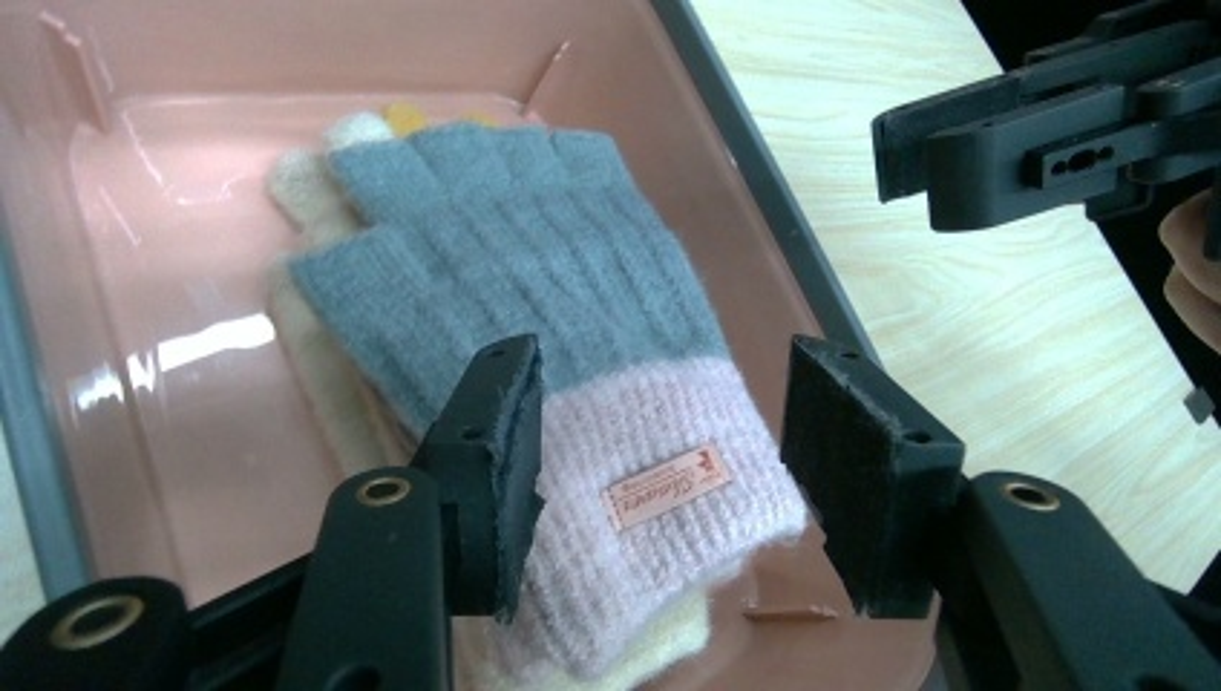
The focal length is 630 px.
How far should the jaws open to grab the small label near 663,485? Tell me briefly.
In reality, the small label near 663,485 is 0.4 in wide.
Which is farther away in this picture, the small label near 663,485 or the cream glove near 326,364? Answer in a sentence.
Of the pair the small label near 663,485 and the cream glove near 326,364, the one farther out is the cream glove.
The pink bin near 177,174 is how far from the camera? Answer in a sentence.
From where the picture was taken, the pink bin near 177,174 is about 7.9 in away.
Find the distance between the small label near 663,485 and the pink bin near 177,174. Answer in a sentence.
Between the small label near 663,485 and the pink bin near 177,174, the distance is 7.2 in.
